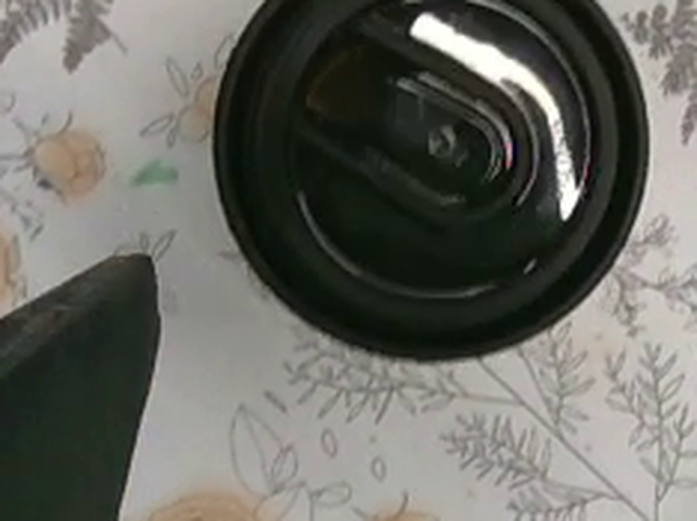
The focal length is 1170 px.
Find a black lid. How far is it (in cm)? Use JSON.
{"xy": [427, 120], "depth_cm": 22.8}
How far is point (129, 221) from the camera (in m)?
0.320
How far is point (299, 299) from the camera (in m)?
0.228
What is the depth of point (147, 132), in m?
0.321
